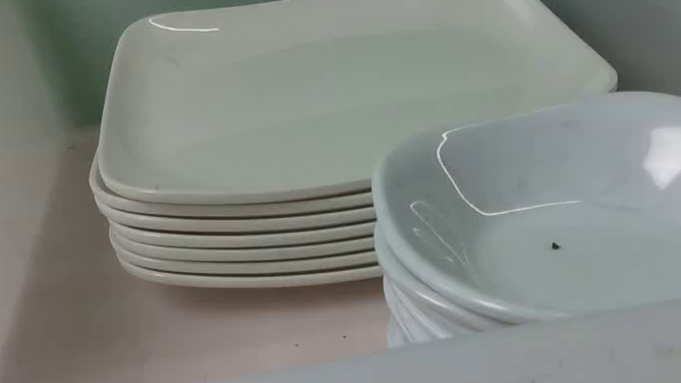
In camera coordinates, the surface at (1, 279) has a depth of 43.3 centimetres.
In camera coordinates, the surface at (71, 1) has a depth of 57.2 centimetres.
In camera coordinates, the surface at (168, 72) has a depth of 50.9 centimetres.
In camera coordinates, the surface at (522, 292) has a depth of 25.9 centimetres.
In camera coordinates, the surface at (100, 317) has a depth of 42.4 centimetres.
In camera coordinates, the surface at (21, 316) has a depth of 43.2 centimetres.
